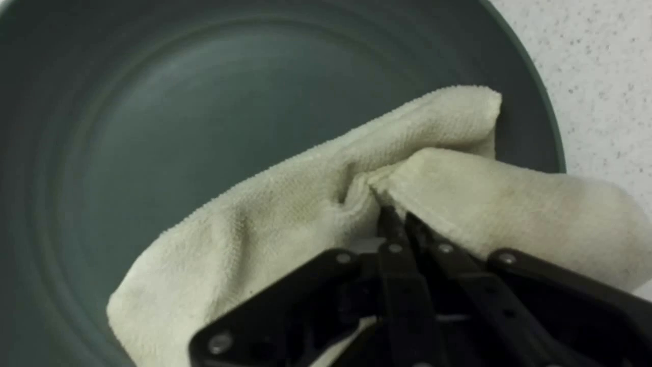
the surface at <394, 264> camera depth:
12 cm
camera range to the surface at <422, 284>:
10 cm
real distance the surface at <442, 16> to the surface at <168, 241>:
15 cm
depth reading for the surface at <99, 130>:
17 cm
distance camera to the surface at <442, 16>:
16 cm
more distant of the surface at <569, 92> / the surface at <168, 241>:
the surface at <569, 92>
the surface at <497, 208> depth (from camera):
14 cm
